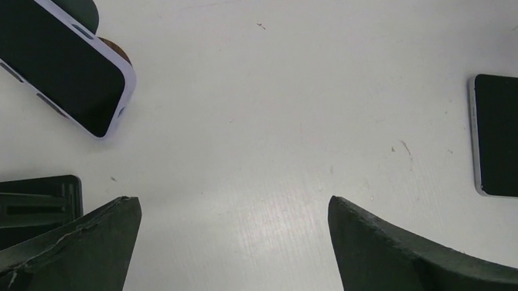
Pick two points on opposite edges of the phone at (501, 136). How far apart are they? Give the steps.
True size ~ 14.4 cm
Edges: (496, 76), (507, 195)
Apparent size = sqrt((507 - 496)**2 + (195 - 76)**2) = 120 px
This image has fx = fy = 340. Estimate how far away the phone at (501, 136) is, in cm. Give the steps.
Depth = focal length * true size / apparent size = 340 * 14.4 / 120 = 40.8 cm
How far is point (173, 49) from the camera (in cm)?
37.2
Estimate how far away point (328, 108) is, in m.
0.378
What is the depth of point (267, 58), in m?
0.382
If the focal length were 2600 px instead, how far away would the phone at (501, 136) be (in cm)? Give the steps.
Depth = focal length * true size / apparent size = 2600 * 14.4 / 120 = 312.0 cm
